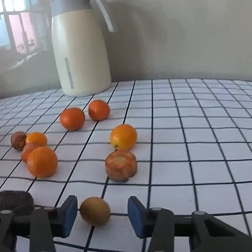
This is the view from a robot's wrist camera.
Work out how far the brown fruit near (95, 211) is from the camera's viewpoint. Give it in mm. 159
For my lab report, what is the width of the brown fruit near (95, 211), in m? 0.027
